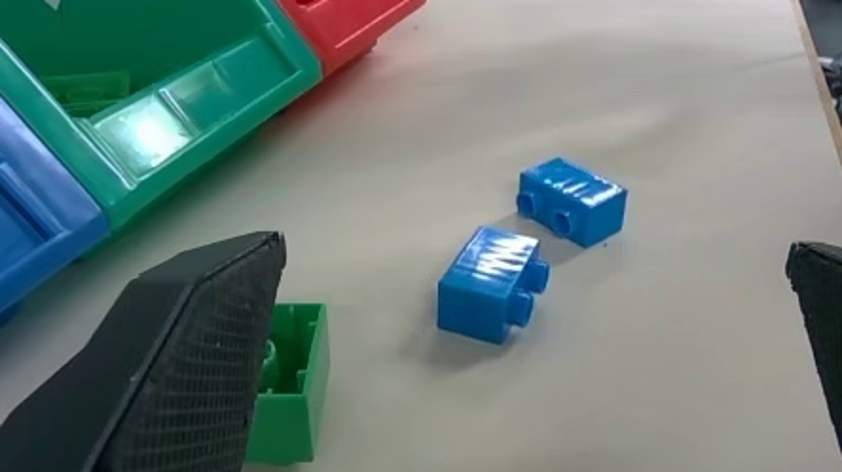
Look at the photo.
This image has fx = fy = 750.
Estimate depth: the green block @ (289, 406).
Approximately 15.2 centimetres
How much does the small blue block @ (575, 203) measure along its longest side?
Approximately 3.8 centimetres
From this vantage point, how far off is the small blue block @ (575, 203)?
Approximately 24.3 centimetres
